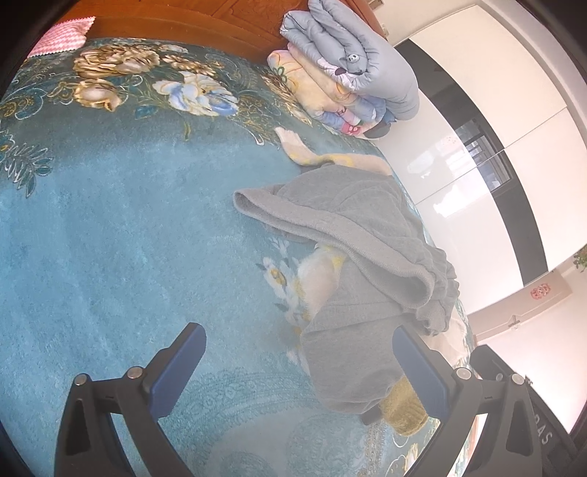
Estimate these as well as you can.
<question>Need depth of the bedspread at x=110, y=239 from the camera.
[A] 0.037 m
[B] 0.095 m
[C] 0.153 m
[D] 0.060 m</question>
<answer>[C]</answer>
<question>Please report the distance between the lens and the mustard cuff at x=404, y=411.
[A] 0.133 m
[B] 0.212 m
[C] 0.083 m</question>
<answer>[B]</answer>
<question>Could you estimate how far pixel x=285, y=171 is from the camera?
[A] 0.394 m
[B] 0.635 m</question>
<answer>[A]</answer>
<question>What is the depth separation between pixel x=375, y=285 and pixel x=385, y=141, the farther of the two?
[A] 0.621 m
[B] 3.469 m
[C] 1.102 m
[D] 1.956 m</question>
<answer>[C]</answer>
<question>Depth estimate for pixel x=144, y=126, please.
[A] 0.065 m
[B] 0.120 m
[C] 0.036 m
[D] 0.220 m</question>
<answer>[D]</answer>
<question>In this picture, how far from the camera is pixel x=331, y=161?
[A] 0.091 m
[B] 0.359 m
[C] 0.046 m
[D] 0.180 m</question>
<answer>[B]</answer>
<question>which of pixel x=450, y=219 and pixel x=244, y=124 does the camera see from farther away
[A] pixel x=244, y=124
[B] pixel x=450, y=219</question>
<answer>[B]</answer>
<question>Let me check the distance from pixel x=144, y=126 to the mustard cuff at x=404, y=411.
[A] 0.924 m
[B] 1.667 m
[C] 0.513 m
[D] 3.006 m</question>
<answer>[C]</answer>
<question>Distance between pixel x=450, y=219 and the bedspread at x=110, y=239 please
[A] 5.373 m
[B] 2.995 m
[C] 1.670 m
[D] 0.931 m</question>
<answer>[C]</answer>
